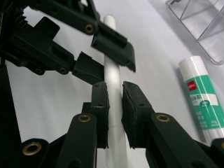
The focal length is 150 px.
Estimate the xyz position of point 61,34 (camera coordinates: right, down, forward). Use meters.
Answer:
(-0.081, -0.079, 0.237)

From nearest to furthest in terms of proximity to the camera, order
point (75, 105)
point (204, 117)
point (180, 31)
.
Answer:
point (204, 117), point (75, 105), point (180, 31)

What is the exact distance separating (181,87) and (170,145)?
0.16 m

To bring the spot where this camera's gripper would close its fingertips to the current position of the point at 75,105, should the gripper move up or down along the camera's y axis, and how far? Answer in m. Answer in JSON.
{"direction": "down", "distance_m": 0.022}

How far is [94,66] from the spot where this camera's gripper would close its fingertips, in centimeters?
3.6

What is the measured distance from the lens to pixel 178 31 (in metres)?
0.23

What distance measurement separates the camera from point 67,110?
195 mm

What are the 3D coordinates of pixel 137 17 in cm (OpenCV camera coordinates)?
(3.9, -10.3, 24.0)

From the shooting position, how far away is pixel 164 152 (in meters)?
0.05

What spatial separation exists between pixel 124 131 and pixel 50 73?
0.17m

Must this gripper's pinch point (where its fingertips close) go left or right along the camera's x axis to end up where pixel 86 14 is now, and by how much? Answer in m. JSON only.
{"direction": "left", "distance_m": 0.017}

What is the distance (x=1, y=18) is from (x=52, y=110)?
0.418 feet

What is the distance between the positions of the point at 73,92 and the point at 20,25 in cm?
10.9

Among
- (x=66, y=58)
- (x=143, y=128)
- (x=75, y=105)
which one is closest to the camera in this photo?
(x=143, y=128)

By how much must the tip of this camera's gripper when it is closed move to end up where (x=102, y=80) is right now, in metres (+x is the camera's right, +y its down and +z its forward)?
(-0.008, -0.009, 0.008)

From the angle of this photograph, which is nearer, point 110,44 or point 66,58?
point 110,44

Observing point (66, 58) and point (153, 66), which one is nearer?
point (66, 58)

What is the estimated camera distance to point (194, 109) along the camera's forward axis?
189 millimetres

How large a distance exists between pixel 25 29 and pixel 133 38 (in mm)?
153

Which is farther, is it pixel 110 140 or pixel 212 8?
pixel 212 8

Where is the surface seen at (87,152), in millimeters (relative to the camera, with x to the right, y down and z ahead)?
(-8, 22, 49)

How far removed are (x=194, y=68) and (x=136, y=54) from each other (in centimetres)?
7.5

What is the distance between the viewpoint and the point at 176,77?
0.669 ft

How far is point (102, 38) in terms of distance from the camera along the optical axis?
3.66 inches

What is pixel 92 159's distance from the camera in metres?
0.05

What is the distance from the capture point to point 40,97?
20.2 cm

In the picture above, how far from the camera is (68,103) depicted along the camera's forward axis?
19.8 cm
